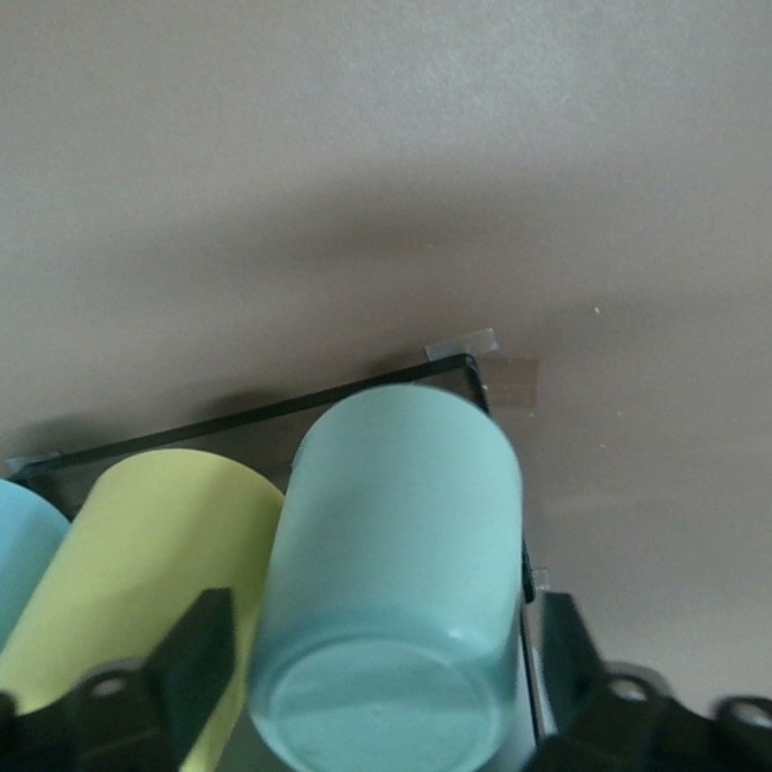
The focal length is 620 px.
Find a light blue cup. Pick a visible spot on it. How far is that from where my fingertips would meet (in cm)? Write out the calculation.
Where the fingertips would meet: at (392, 615), depth: about 16.4 cm
Light blue cup: at (385, 663), depth: about 12.5 cm
Ahead = object depth - fingertip depth = 12.5 - 16.4 = -3.9 cm
Right of the fingertips: about 0.1 cm
Down from the fingertips: about -0.4 cm
Total distance = sqrt(ahead^2 + right^2 + down^2) = sqrt((-3.9)^2 + 0.1^2 + (-0.4)^2) = 3.9 cm
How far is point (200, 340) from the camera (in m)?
0.267
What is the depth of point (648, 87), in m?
0.228
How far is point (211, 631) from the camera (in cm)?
13.9
